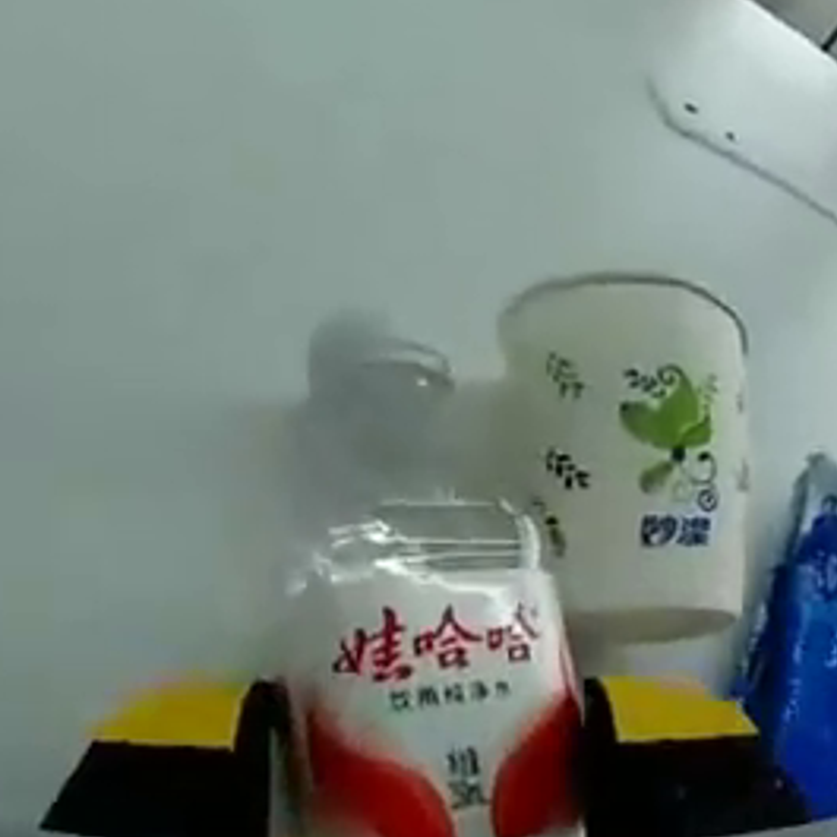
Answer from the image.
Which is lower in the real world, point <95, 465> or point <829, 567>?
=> point <95, 465>
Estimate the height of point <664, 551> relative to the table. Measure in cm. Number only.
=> 5.1
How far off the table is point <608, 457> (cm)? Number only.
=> 4.8
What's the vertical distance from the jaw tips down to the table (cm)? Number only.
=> 2.6
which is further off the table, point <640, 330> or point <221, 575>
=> point <640, 330>
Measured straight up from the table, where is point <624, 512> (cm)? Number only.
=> 4.8
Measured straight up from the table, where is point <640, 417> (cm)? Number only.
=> 5.4
